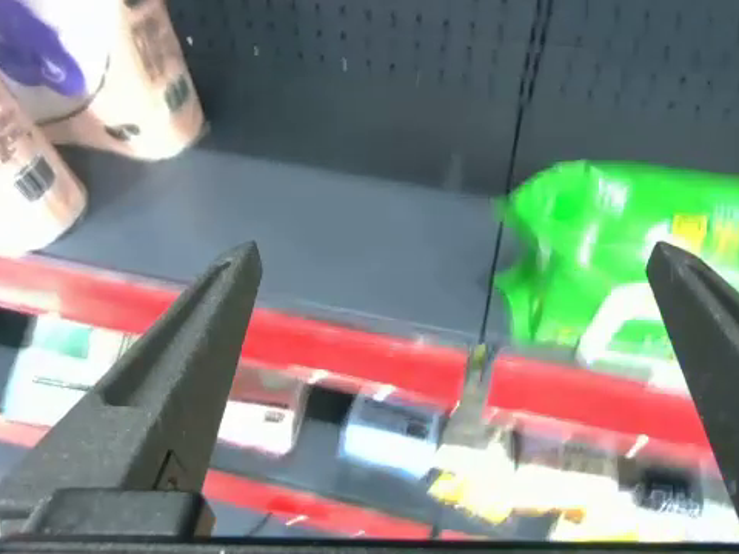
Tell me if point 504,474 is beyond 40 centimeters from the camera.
yes
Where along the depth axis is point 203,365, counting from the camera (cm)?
Close to 10.0 centimeters.
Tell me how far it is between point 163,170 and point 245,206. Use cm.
~8.6 centimeters
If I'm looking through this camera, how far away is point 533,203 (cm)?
Estimated at 24.0 centimeters.
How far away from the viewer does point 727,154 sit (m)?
Roughly 0.413 meters from the viewpoint.
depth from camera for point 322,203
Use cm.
It's roughly 38.5 centimeters from the lens.
